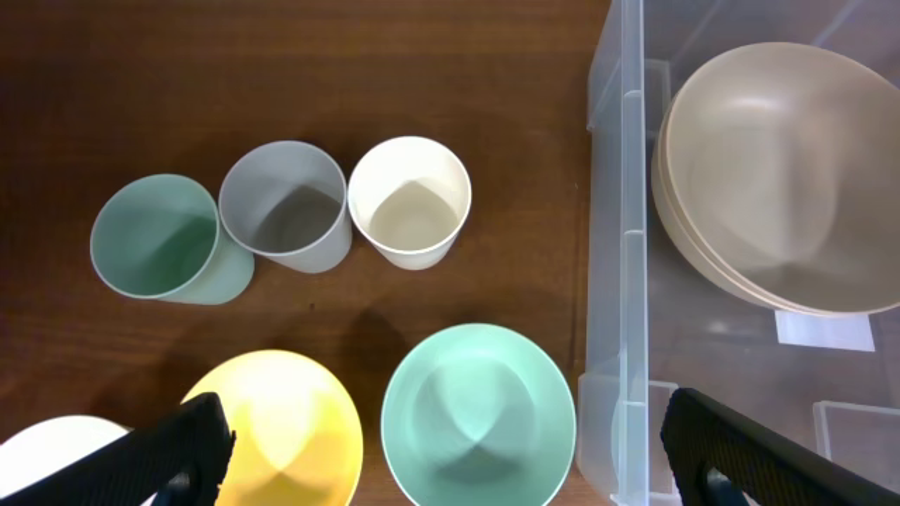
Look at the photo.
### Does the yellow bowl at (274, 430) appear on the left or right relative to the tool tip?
left

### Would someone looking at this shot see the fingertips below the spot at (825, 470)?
no

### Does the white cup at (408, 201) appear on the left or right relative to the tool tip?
left

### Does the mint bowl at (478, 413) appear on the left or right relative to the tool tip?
right

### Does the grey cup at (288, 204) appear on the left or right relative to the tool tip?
left

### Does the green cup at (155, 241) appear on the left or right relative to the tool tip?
left

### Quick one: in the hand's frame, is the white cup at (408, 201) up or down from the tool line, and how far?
4.8 centimetres down

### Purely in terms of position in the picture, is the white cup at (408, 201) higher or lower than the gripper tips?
higher

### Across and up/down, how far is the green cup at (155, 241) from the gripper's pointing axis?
20.5 centimetres left and 5.8 centimetres down

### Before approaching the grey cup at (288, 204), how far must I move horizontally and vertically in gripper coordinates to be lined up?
12.3 centimetres left and 4.6 centimetres down

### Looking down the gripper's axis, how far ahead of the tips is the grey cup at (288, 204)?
25.6 centimetres

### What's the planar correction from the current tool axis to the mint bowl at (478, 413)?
2.0 centimetres right and 17.3 centimetres down

